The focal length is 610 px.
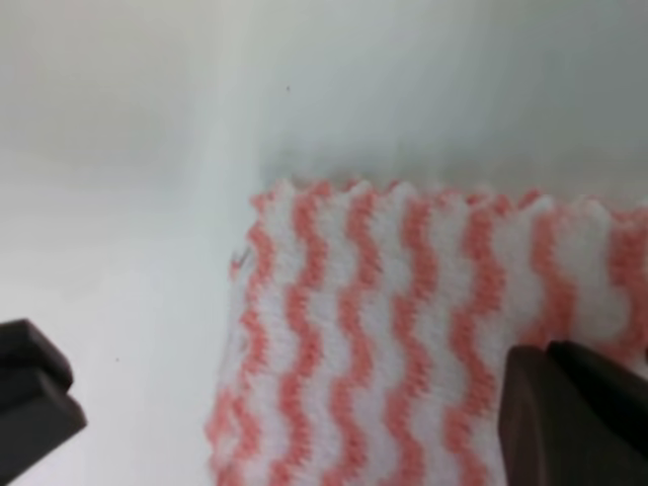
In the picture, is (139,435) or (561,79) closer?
(561,79)

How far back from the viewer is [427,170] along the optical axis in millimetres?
149

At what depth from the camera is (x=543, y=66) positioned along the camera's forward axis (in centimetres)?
13.4

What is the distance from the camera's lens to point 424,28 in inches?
5.80

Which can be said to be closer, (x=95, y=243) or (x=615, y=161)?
(x=615, y=161)

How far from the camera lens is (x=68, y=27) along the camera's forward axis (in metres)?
0.21

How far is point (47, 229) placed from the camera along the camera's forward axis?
22.2 cm

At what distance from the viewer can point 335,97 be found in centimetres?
16.0

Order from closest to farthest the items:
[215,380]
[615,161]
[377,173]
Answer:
[615,161], [377,173], [215,380]

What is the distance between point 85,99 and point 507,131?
0.14 metres

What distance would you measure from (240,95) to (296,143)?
24 millimetres

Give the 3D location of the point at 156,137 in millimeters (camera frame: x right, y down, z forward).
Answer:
(-49, -39, 193)

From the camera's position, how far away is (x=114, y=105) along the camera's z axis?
0.660 ft

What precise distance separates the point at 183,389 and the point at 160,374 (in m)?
0.01

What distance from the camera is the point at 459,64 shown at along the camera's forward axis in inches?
5.65

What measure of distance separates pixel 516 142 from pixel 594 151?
16mm

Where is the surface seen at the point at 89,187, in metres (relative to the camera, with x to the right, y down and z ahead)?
(-0.075, -0.025, 0.210)

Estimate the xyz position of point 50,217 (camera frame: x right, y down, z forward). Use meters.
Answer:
(-0.093, -0.016, 0.220)

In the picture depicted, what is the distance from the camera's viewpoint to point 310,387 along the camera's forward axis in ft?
0.48

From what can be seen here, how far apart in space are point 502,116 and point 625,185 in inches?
1.17

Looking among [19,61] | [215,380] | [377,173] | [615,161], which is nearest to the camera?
[615,161]

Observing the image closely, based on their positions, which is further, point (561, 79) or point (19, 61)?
point (19, 61)

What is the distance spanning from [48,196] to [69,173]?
14 mm
